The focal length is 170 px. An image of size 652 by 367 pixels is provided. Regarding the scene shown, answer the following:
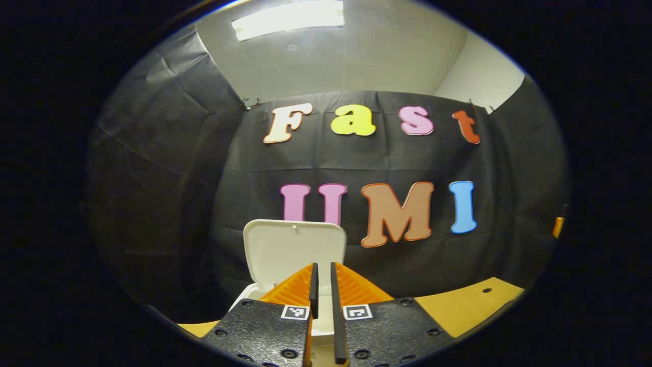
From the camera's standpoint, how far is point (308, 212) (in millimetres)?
712

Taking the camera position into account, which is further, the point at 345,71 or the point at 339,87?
the point at 339,87

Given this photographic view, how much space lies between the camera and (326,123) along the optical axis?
0.813m

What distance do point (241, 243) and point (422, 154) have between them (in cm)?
101.0

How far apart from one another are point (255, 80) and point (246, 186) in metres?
1.847

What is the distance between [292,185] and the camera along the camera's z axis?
2.449 feet

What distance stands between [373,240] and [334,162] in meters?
0.435

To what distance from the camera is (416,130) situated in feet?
2.257

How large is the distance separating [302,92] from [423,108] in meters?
1.719

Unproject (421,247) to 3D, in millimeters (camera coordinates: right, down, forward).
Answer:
(420, 315, 569)

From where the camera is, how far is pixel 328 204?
69.6cm

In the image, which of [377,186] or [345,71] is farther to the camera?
[345,71]

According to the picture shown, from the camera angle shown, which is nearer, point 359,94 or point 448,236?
point 448,236

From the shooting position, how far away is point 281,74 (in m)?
1.518

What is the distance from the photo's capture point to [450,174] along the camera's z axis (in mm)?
591

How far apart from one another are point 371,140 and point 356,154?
110mm

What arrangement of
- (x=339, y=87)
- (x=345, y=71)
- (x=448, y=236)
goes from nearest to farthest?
1. (x=448, y=236)
2. (x=345, y=71)
3. (x=339, y=87)

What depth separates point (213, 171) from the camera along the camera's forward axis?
708 millimetres

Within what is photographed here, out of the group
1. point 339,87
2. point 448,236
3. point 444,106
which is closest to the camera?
point 448,236

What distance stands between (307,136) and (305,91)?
5.084 feet

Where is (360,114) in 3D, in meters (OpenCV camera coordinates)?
(0.190, -0.435, 0.792)

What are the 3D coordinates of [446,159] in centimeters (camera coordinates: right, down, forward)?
(57.8, -13.7, 60.5)

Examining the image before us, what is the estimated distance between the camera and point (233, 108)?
0.779 meters
